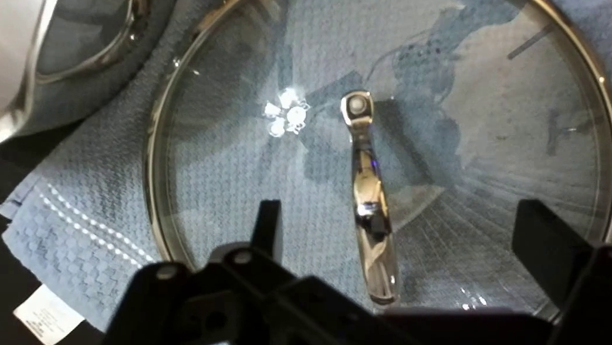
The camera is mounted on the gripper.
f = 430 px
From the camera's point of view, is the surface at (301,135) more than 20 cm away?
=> yes
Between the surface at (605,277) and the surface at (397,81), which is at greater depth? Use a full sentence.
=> Of the surface at (605,277) and the surface at (397,81), the one sitting further away is the surface at (397,81).
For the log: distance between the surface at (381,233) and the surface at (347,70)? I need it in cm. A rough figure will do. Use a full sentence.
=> The straight-line distance between the surface at (381,233) and the surface at (347,70) is 10 cm.
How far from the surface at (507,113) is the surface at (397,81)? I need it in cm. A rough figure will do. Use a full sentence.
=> The surface at (507,113) lies at a distance from the surface at (397,81) of about 6 cm.
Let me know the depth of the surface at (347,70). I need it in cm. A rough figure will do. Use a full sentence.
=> The camera sees the surface at (347,70) at a depth of 23 cm.
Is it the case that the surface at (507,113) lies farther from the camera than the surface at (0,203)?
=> no
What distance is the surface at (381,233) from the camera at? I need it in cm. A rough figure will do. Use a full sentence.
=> Measured from the camera, the surface at (381,233) is 18 cm away.
